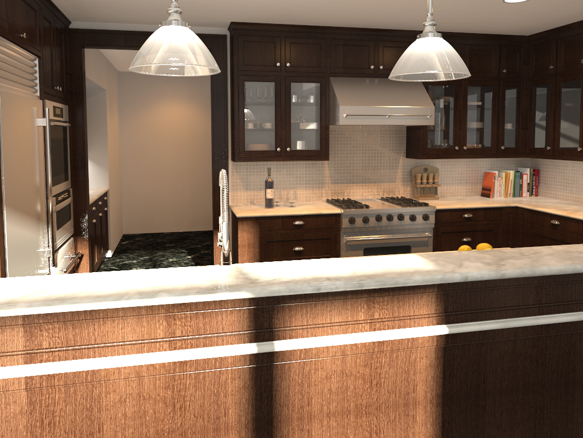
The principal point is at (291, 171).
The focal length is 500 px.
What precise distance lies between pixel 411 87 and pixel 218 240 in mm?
3198

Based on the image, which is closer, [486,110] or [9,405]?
[9,405]

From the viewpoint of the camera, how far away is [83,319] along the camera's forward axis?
1.51 metres

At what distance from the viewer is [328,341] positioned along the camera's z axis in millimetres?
1671

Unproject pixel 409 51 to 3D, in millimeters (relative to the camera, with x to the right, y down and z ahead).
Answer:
(457, -468, 1956)

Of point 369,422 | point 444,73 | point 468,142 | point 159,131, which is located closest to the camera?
point 369,422

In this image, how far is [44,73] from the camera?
141 inches

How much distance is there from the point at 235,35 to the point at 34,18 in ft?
5.50

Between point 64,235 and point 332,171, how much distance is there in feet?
8.34

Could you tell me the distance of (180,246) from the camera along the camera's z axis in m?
7.22

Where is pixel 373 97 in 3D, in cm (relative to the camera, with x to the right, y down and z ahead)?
(76, -68, 463)

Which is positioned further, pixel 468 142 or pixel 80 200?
pixel 468 142

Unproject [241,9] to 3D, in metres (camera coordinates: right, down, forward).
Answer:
(-0.40, -1.30, 4.07)

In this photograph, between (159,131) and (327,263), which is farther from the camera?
(159,131)

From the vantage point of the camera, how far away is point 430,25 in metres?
1.97

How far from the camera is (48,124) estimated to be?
11.5ft

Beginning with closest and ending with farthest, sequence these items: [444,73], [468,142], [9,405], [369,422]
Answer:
[9,405]
[369,422]
[444,73]
[468,142]

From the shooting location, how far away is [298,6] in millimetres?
3965

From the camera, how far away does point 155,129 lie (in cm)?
811

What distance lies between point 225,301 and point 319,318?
1.06 ft

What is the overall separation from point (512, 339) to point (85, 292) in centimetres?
150

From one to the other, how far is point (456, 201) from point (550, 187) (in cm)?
111

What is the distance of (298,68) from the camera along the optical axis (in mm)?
4662
